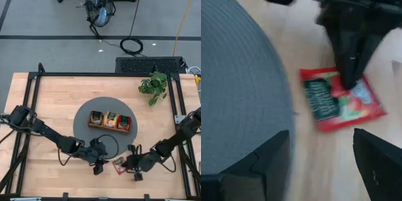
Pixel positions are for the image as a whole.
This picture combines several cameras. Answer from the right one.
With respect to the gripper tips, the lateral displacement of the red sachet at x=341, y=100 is 2.7 cm to the right.
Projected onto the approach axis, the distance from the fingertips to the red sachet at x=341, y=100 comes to 7.3 cm.
